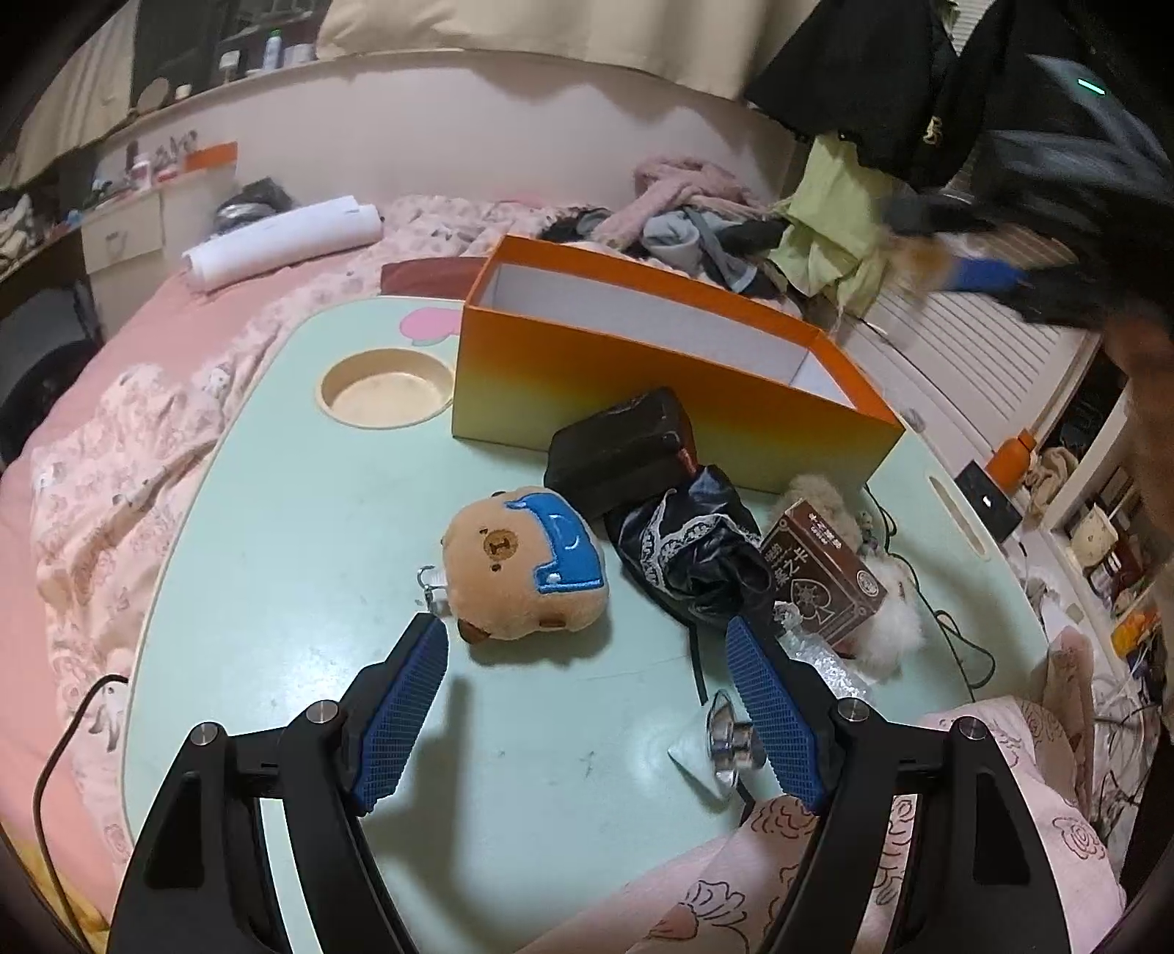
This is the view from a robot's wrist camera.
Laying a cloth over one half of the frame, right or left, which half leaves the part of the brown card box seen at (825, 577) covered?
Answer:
right
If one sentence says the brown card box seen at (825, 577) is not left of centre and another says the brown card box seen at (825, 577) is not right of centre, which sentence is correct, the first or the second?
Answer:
the first
